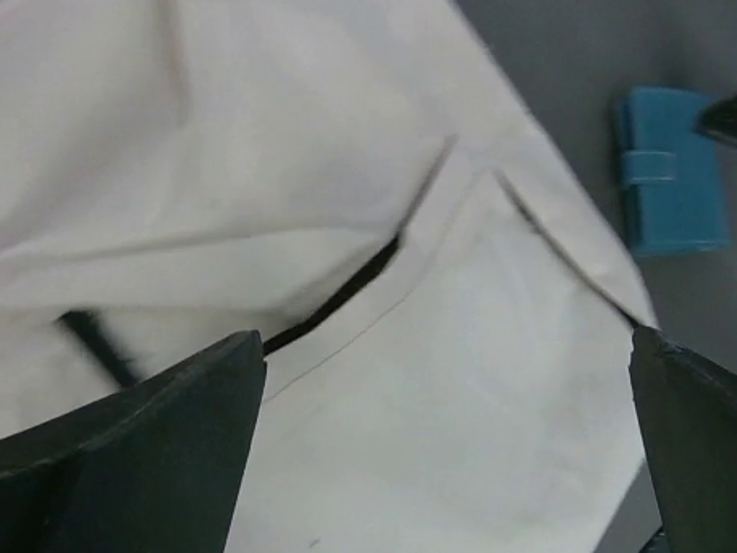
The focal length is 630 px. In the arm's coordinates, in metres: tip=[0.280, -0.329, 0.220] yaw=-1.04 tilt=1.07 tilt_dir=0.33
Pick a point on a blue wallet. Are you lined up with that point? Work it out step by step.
Blue wallet: at (669, 165)
Where the gripper would land if lowered vertically: (350, 356)
Offset right in the picture ≈ 0.215 m
Offset up in the picture ≈ 0.124 m
Picture right, in the arm's axes = (cos(yaw), sin(yaw)) = (cos(-1.04), sin(-1.04)) = (0.506, -0.862)
Picture up, in the arm's axes = (-sin(yaw), cos(yaw)) = (0.862, 0.506)
Move = offset right · picture right + offset up · picture up = 0.215 · (0.506, -0.862) + 0.124 · (0.862, 0.506) = (0.216, -0.123) m
Target = tip + move = (0.280, -0.329) + (0.216, -0.123) = (0.496, -0.452) m
Length of the move = √(0.216² + (-0.123)²) = 0.249 m
Lined up (within 0.02 m)? 0.249 ≥ 0.02, so no
